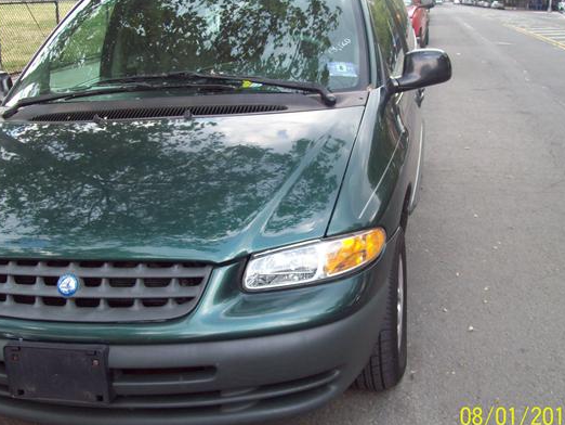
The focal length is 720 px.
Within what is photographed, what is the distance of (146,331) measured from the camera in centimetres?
236

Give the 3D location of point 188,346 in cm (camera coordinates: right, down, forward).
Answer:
(-31, 44, 235)

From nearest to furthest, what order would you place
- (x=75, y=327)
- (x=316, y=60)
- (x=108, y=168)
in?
(x=75, y=327) < (x=108, y=168) < (x=316, y=60)

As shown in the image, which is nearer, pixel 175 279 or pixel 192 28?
pixel 175 279

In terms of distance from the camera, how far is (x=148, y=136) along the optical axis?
310 cm

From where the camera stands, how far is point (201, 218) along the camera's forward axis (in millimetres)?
2564

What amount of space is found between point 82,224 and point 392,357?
140 cm

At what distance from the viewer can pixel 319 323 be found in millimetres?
2431

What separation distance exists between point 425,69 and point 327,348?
5.89 ft

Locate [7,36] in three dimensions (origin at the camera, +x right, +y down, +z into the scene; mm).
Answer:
(-6144, -3924, 15886)

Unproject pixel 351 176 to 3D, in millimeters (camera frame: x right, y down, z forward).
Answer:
(265, -140, 2778)

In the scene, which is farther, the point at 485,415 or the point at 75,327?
the point at 485,415

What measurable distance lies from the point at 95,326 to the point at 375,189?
1188 millimetres

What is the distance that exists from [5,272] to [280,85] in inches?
61.4

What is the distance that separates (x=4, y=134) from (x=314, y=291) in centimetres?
175

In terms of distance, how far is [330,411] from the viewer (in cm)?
313

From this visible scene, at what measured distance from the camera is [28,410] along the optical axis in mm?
2526

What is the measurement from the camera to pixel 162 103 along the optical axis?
3378 mm

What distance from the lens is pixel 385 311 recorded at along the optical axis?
2.90m

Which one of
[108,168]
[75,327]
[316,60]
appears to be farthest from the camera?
[316,60]

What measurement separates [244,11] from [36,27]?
1260 centimetres

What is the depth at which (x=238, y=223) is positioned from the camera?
2540 mm

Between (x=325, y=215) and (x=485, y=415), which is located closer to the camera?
(x=325, y=215)
